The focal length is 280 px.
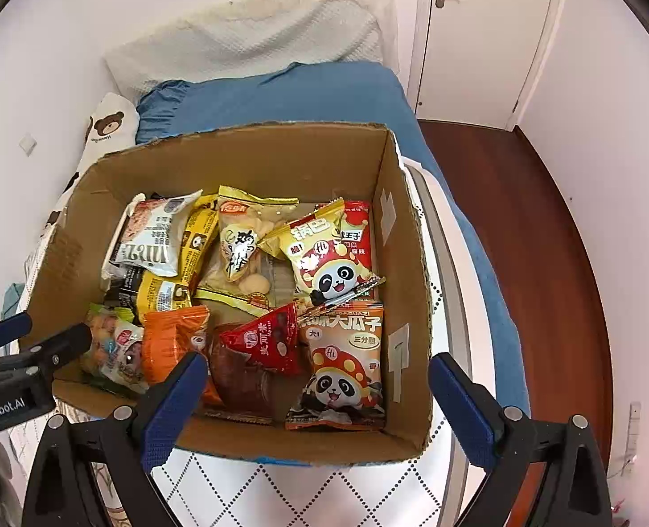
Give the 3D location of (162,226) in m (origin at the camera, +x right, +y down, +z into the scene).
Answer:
(-0.140, -0.034, 0.210)

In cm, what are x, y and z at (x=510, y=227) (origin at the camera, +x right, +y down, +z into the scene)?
(95.7, -19.3, 118.3)

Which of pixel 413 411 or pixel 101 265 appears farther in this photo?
pixel 101 265

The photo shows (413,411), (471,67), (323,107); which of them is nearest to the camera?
(413,411)

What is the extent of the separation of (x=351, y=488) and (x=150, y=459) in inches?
7.71

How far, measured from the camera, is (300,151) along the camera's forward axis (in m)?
0.238

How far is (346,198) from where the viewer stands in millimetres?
294

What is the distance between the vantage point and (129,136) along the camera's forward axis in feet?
2.923

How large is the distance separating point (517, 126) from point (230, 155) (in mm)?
2144

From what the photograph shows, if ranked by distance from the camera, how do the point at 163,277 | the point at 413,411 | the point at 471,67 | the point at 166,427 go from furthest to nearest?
the point at 471,67 → the point at 163,277 → the point at 413,411 → the point at 166,427

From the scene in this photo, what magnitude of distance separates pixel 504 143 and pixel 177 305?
203.8cm

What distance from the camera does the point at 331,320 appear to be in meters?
0.217

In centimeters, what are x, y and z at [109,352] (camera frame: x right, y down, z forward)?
(-20.3, 8.2, 19.2)

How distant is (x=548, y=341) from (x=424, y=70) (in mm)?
1545

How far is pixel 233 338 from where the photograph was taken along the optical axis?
176 mm

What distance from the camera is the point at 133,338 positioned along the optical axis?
20.2 cm

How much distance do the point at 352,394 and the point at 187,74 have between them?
5.049 ft

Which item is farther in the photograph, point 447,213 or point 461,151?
point 461,151

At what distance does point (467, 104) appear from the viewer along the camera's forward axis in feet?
4.581

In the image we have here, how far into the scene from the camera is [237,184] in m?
0.272

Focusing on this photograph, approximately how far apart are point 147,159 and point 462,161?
5.178ft

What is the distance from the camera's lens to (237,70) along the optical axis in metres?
1.065
